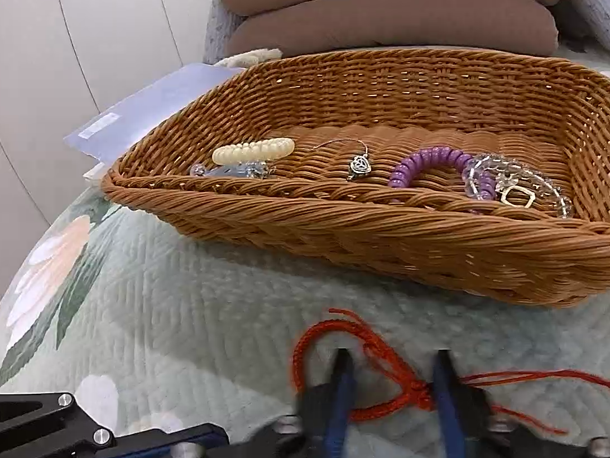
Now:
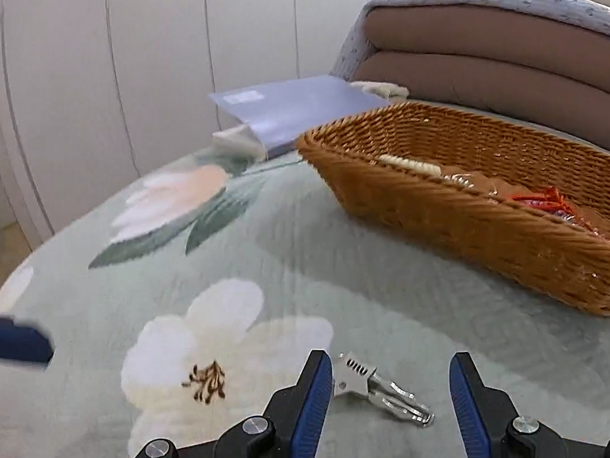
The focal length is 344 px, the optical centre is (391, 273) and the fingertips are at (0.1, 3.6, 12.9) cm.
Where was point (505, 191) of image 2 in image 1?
[391, 144]
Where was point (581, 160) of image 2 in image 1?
[487, 72]
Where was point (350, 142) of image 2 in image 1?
[179, 147]
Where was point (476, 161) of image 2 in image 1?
[350, 111]
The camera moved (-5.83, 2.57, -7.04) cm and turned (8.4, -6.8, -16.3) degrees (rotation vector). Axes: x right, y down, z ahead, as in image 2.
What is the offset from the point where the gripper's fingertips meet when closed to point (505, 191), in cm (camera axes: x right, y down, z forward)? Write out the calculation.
Same point in image 1: (391, 144)
Lens distortion: too large to triangulate
Depth by eye ≈ 29.4 cm
Right of the camera ≈ 10.4 cm
Down from the camera ≈ -7.4 cm
From the fingertips = (right, down, depth) - fingertips = (10.4, -7.4, 29.4) - (0.1, 3.6, 12.9) = (10.3, -11.0, 16.5) cm
Between the fingers? no
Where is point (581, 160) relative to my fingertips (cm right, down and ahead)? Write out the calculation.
Same point in image 1: (487, 72)
Lens distortion: too large to triangulate
Depth by eye ≈ 27.4 cm
Right of the camera ≈ 17.8 cm
Down from the camera ≈ -10.6 cm
From the fingertips = (right, down, depth) - fingertips = (17.8, -10.6, 27.4) - (0.1, 3.6, 12.9) = (17.7, -14.2, 14.5) cm
Between the fingers? no
